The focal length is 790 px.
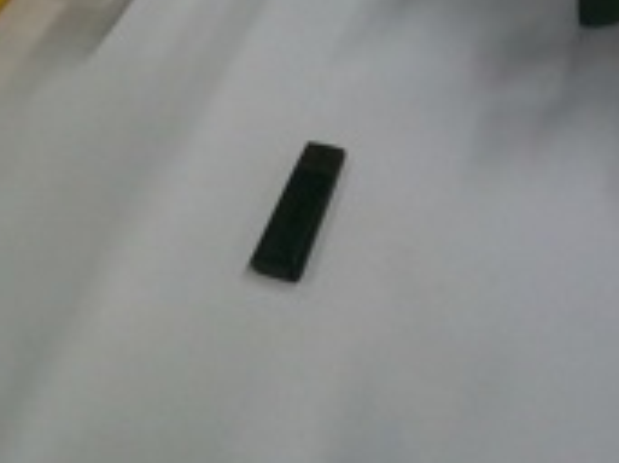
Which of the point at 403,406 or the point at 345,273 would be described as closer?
the point at 403,406

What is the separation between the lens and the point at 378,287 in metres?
0.274

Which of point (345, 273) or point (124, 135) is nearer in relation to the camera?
point (345, 273)

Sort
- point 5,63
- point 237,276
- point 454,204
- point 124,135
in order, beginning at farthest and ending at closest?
point 5,63 → point 124,135 → point 454,204 → point 237,276

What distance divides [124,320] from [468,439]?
11.5 centimetres

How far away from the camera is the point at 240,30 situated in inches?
14.28

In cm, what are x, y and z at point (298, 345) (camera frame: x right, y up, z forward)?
(-0.4, -3.7, 25.9)

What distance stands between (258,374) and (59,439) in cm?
6.5

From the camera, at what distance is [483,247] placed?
286 millimetres

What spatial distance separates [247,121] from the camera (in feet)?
1.066

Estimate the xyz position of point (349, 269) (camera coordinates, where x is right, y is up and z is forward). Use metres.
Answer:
(0.013, -0.013, 0.279)

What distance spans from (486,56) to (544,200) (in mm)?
82

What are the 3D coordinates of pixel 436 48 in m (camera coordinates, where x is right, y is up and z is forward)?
(0.054, 0.080, 0.353)

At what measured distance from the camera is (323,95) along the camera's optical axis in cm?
33.4

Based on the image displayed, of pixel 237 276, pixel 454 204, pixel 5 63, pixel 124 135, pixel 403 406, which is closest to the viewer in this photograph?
pixel 403 406

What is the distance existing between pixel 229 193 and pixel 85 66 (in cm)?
10.4

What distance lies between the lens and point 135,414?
0.792 ft

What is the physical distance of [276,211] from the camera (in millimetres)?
286

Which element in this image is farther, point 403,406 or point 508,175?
point 508,175

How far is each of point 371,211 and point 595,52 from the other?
13.2 centimetres

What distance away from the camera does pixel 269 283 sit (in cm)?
27.4

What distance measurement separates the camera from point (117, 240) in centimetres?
28.4

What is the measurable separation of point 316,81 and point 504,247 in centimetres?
11.0
